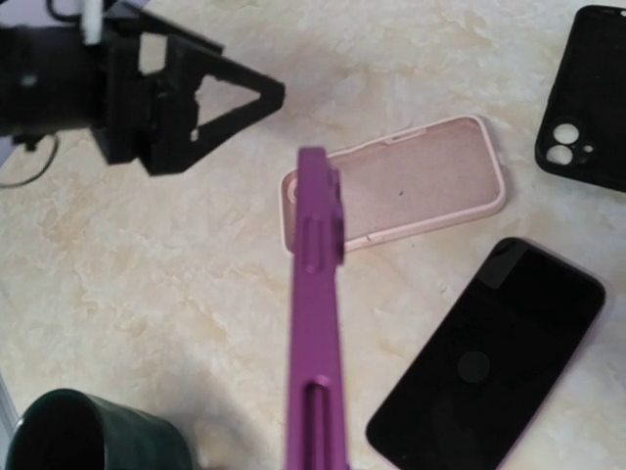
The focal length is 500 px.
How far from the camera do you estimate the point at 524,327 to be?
0.256m

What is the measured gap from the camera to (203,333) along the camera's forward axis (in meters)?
0.347

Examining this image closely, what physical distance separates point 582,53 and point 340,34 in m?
0.208

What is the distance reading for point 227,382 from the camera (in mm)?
322

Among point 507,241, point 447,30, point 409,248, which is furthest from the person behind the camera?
point 447,30

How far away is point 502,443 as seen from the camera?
0.234 m

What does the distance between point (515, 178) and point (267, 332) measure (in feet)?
0.623

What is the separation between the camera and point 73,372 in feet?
1.251

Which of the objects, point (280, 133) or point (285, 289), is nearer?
point (285, 289)

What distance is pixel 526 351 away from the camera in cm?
25.0

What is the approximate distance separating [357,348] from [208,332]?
11.1 cm

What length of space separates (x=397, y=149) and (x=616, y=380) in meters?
0.207

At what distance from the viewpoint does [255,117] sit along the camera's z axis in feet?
0.904

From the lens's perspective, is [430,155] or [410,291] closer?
[410,291]

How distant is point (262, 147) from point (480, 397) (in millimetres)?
257

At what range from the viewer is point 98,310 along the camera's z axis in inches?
15.78

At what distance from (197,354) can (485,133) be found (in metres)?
0.251

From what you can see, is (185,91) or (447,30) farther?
(447,30)

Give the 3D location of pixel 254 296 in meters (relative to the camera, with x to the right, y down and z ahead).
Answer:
(-0.037, 0.042, 0.344)

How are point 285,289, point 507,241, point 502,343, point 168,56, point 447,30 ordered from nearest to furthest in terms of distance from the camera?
point 168,56 → point 502,343 → point 507,241 → point 285,289 → point 447,30

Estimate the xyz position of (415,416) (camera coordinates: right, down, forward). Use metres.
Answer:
(0.058, 0.098, 0.258)

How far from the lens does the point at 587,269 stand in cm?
26.1

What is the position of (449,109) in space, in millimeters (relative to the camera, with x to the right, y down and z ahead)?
(102, -91, 349)
